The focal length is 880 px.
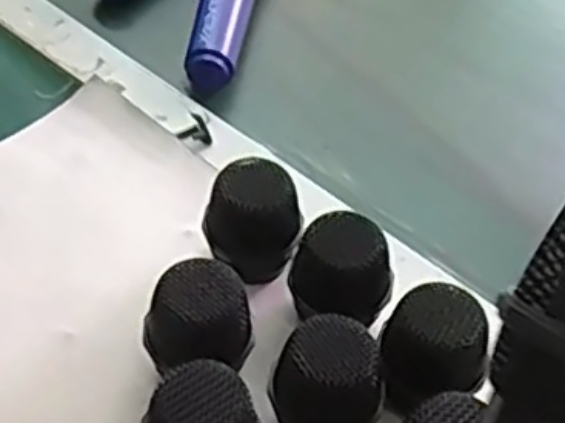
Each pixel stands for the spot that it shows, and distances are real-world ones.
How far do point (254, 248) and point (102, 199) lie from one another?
107 mm

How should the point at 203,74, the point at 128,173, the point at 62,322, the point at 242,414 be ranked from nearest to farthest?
the point at 242,414 → the point at 62,322 → the point at 128,173 → the point at 203,74

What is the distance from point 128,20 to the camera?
609 millimetres

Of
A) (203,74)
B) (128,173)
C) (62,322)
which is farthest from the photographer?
(203,74)

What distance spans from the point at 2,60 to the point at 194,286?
0.26m

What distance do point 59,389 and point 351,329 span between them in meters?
0.14

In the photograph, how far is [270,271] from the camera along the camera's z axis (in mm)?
433

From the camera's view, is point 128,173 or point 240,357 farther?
point 128,173

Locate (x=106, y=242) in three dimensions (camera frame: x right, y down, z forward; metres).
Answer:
(-0.092, 0.016, 0.460)

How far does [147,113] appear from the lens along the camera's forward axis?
1.726ft

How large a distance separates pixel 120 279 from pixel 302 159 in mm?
141

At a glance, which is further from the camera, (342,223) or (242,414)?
(342,223)

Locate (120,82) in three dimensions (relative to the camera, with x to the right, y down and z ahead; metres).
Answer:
(-0.101, -0.081, 0.544)

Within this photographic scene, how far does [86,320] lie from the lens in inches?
16.95

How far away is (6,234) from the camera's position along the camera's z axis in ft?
1.51

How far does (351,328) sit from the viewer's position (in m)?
0.36

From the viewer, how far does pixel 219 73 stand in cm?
54.6

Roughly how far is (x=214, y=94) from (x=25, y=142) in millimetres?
124

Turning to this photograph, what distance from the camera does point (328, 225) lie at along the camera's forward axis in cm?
40.5

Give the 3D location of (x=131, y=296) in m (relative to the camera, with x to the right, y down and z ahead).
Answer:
(-0.076, 0.042, 0.440)

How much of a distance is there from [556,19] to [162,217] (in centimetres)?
34.9

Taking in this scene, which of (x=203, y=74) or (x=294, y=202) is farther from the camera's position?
(x=203, y=74)

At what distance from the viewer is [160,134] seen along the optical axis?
51.4cm
